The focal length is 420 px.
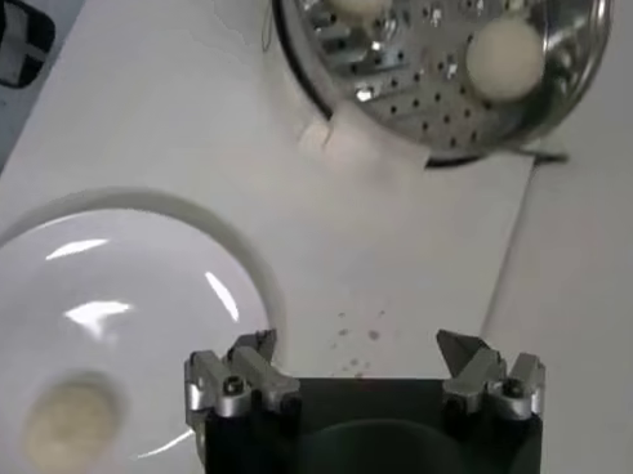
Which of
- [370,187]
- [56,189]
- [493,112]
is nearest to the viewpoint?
[493,112]

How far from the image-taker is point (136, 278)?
18.49 inches

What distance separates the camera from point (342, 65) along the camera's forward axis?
38.2 centimetres

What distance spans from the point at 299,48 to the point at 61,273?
1.094 feet

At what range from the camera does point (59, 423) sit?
0.420 m

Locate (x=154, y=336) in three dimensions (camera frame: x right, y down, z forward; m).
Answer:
(-0.180, 0.111, 0.477)

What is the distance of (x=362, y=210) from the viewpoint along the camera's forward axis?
53.9 cm

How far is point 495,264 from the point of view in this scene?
578 millimetres

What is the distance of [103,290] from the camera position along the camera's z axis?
46.4 centimetres

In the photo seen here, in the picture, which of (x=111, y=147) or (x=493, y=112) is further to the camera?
(x=111, y=147)

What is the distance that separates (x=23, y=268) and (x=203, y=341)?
0.193 metres

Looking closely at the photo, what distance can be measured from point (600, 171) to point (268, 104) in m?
0.458

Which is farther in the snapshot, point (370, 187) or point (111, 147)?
point (370, 187)

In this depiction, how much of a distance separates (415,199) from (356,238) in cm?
9.8

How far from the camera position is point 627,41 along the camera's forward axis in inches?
22.55

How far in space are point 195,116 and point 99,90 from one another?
0.102m

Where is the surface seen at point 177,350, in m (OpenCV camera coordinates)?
(-0.156, 0.128, 0.482)

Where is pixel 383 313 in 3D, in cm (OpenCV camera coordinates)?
(8.8, 9.9, 54.4)

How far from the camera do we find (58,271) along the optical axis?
0.449 metres

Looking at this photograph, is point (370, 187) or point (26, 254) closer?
point (26, 254)

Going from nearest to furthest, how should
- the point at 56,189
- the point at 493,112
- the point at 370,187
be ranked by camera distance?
1. the point at 493,112
2. the point at 56,189
3. the point at 370,187

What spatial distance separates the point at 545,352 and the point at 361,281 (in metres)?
0.226

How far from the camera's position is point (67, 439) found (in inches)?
16.63
